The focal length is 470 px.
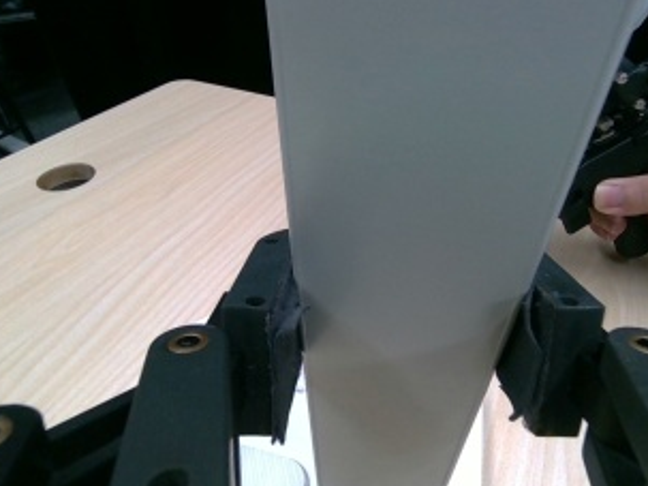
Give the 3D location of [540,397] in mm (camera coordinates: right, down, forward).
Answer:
(37, 26, 77)

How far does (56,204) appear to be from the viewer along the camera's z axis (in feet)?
1.337

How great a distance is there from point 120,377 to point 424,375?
8.98 inches

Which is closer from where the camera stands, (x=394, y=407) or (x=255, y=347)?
(x=255, y=347)

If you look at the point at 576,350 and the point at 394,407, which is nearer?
the point at 576,350

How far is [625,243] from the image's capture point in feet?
1.052

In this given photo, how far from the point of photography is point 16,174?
449 mm

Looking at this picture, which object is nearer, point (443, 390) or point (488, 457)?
point (443, 390)

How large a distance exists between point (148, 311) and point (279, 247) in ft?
0.783

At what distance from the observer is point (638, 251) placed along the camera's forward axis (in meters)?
0.322

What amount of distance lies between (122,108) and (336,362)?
1.853ft

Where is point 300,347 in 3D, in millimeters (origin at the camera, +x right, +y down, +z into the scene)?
(-5, 21, 92)

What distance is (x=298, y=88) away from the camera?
0.061 m

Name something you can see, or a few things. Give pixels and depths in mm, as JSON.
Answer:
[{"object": "post", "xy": [413, 200], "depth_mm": 69}]

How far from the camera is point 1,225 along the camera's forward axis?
385 millimetres

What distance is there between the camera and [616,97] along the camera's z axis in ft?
0.863

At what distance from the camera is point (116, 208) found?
403 mm

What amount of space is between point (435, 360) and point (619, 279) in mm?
301
